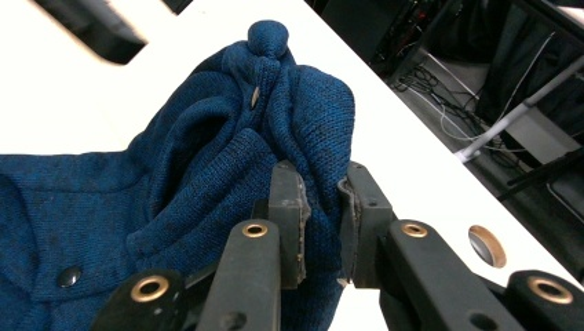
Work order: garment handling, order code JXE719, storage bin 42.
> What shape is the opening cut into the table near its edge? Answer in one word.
Round
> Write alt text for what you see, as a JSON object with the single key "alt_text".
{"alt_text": "A robot gripper pinching a bunched-up blue knitted garment on a white table, with cables on the floor beyond."}
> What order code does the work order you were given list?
The order code is JXE719.
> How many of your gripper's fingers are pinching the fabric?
Two of my gripper's fingers are pinching the fabric.
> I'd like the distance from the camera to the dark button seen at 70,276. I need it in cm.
17.0
